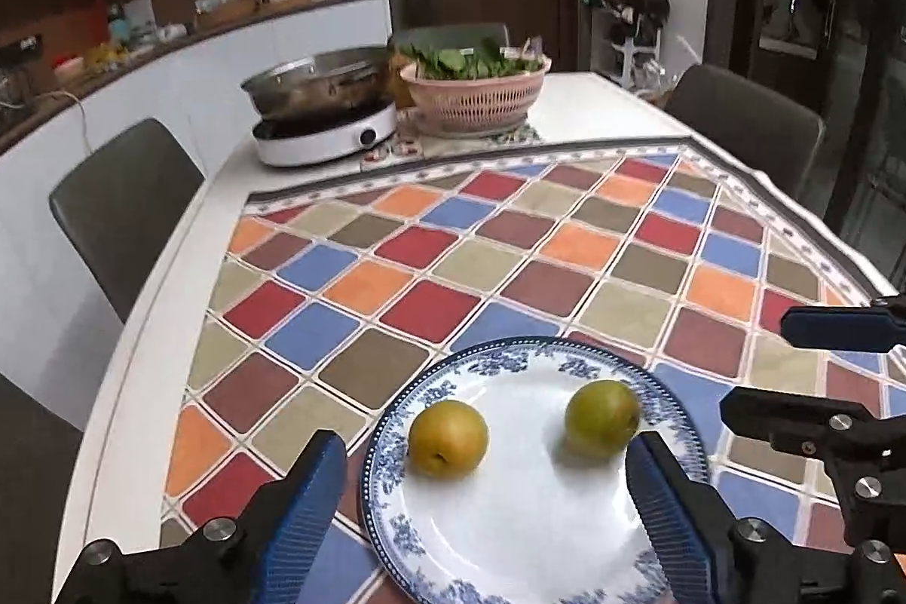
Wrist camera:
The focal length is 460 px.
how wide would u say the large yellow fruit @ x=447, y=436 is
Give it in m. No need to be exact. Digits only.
0.05
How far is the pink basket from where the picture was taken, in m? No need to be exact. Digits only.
0.65
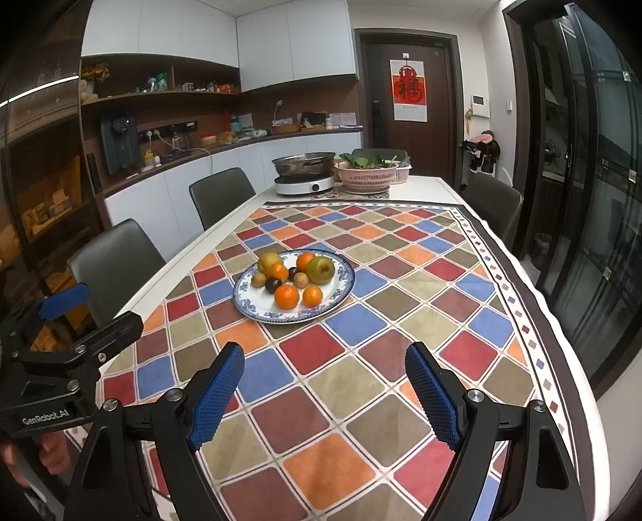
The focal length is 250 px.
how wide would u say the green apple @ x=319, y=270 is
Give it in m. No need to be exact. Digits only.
0.05
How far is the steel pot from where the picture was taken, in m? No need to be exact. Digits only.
0.83
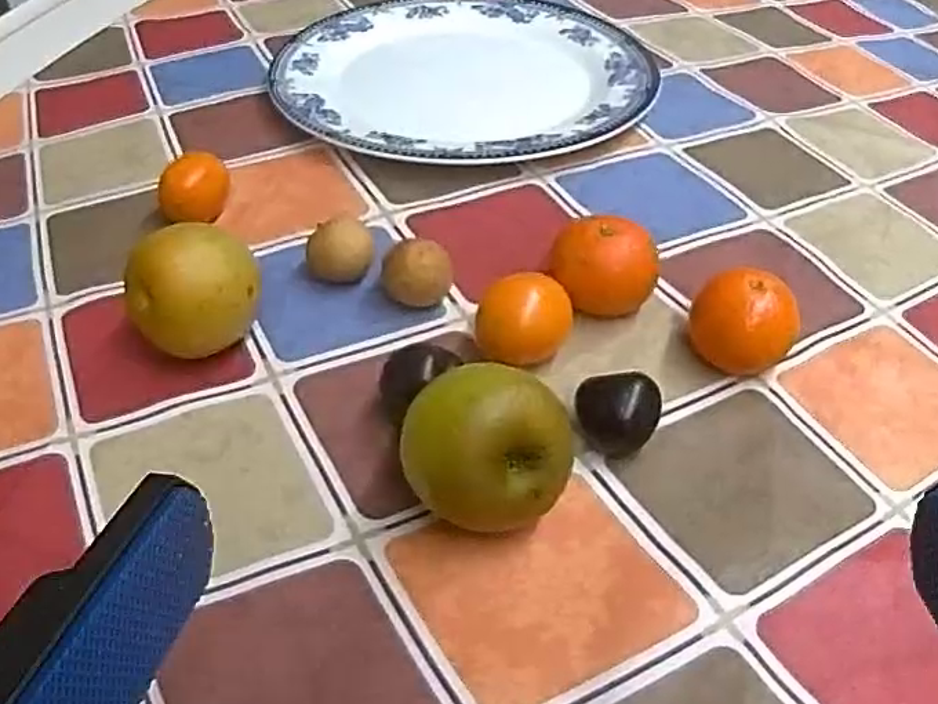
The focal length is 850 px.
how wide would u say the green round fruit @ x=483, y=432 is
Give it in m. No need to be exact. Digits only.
0.05
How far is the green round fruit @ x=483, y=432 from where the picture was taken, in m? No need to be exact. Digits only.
0.22
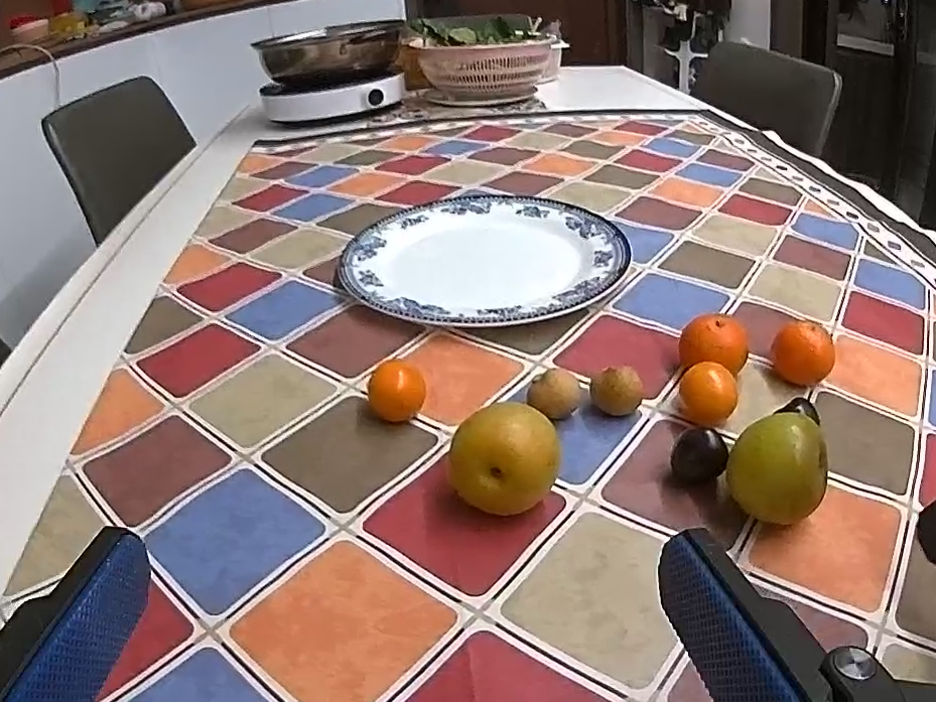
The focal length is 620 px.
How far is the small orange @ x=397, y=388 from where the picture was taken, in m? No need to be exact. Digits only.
0.32
